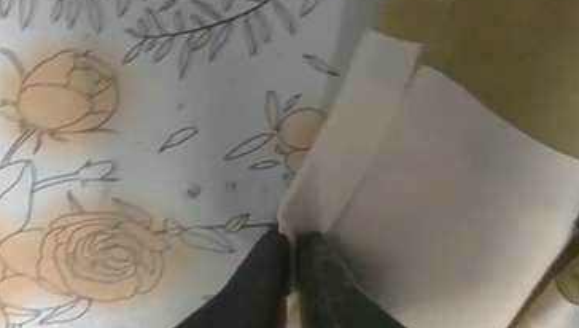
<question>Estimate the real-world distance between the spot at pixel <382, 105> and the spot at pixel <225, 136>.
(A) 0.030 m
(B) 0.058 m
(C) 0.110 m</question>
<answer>A</answer>
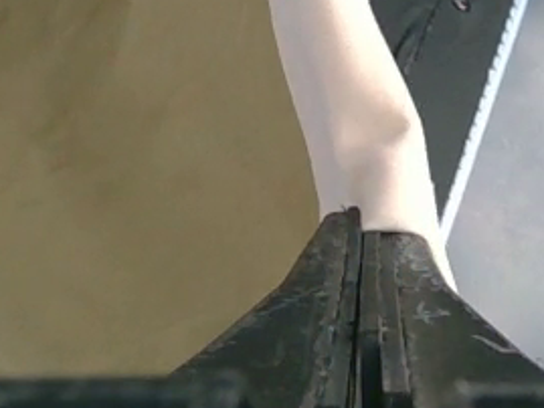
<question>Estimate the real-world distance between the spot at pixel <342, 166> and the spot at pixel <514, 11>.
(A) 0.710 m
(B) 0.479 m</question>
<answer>B</answer>
